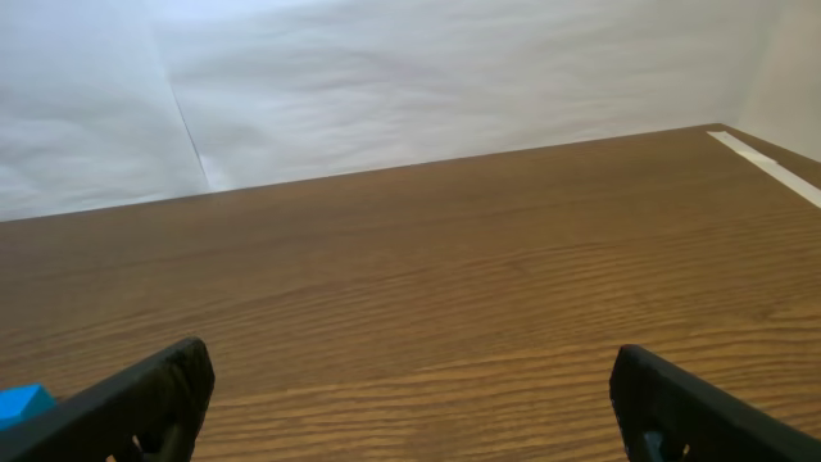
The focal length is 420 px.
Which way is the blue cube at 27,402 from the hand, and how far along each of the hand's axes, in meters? left: 0.267 meters, down: 0.166 meters, forward: 0.122 meters
